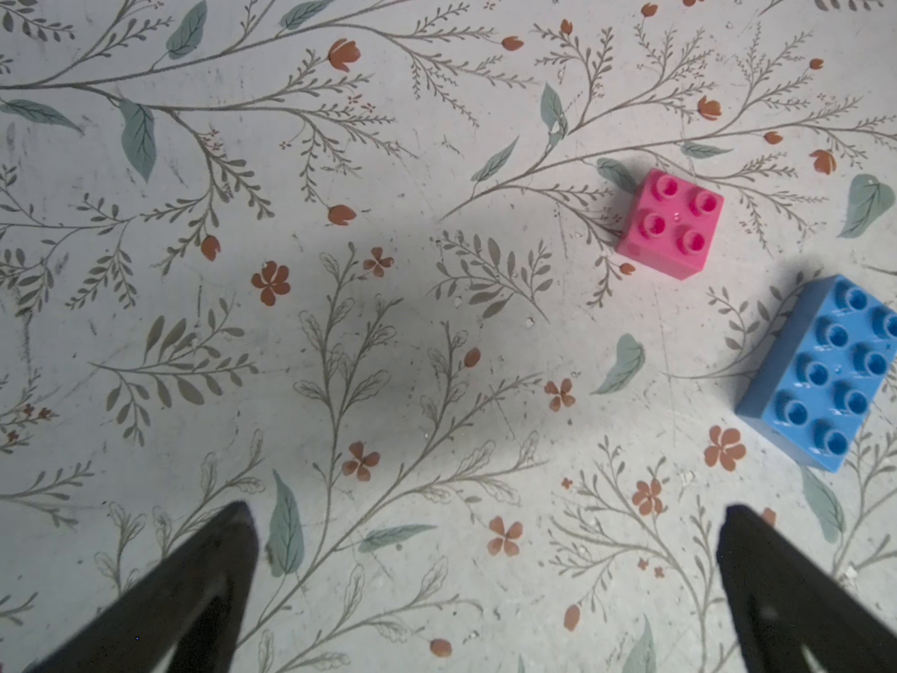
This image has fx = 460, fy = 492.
Measured in 3D, the distance from the long blue plastic brick at (807, 403) to the lego at (675, 212) is 8.1 cm.
Along its longest axis, the long blue plastic brick at (807, 403) measures 6.4 cm.
